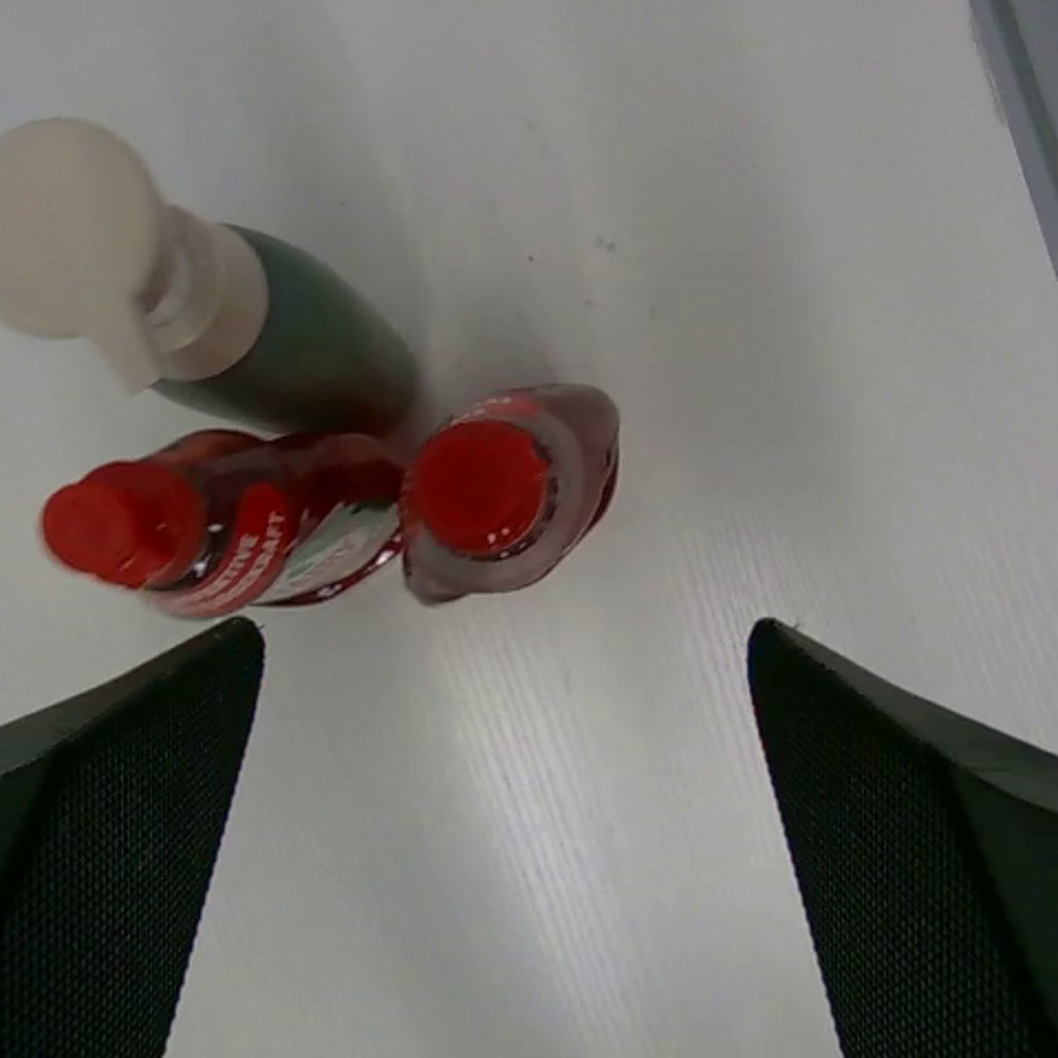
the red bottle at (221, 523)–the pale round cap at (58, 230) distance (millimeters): 74
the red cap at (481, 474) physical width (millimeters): 29
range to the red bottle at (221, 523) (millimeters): 214
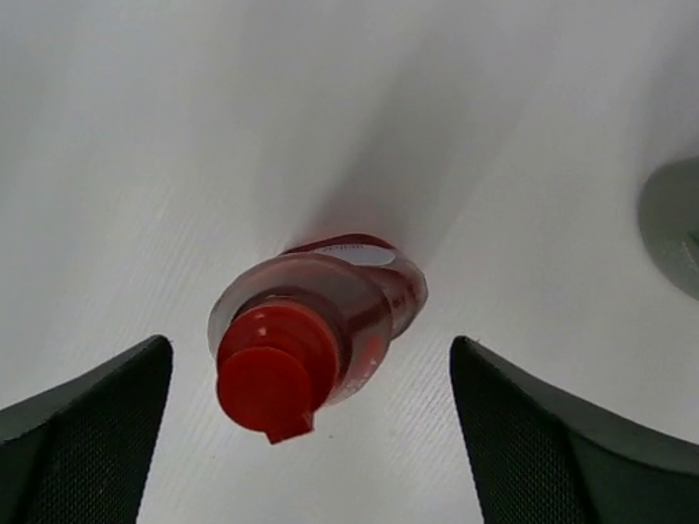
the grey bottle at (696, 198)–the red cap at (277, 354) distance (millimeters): 234
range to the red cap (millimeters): 114
